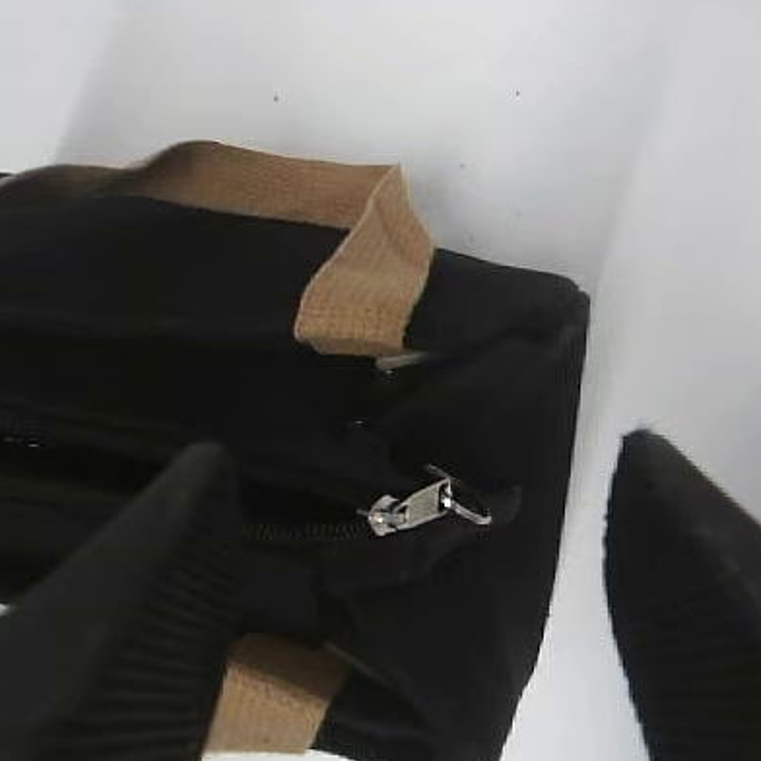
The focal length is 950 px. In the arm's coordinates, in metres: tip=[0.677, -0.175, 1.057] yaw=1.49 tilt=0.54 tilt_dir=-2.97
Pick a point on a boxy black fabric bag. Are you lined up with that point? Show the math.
Boxy black fabric bag: at (43, 329)
Where the gripper would land: (509, 440)
Offset right in the picture: about -0.101 m
Offset up in the picture: about 0.033 m
Picture right, in the arm's axes = (cos(yaw), sin(yaw)) = (cos(1.49), sin(1.49)) = (0.081, 0.997)
Picture up, in the arm's axes = (-sin(yaw), cos(yaw)) = (-0.997, 0.081)
Move = offset right * picture right + offset up * picture up = -0.101 * (0.081, 0.997) + 0.033 * (-0.997, 0.081) = (-0.041, -0.098) m
New position = tip + move = (0.677, -0.175) + (-0.041, -0.098) = (0.636, -0.273) m
Length of the move = sqrt((-0.041)^2 + (-0.098)^2) = 0.106 m
Lined up (within 0.02 m)? 0.106 >= 0.02, so no
